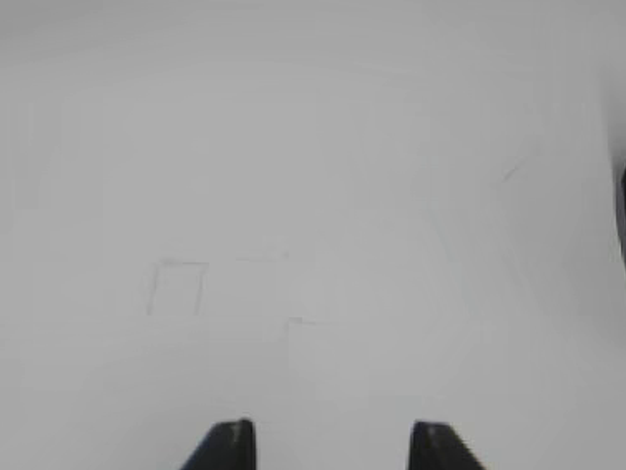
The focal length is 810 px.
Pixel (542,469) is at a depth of 35.3 centimetres.
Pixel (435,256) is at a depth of 44.1 centimetres.
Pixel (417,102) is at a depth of 53.8 centimetres.
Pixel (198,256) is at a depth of 43.5 centimetres.
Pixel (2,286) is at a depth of 41.5 centimetres.
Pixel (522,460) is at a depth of 35.6 centimetres.
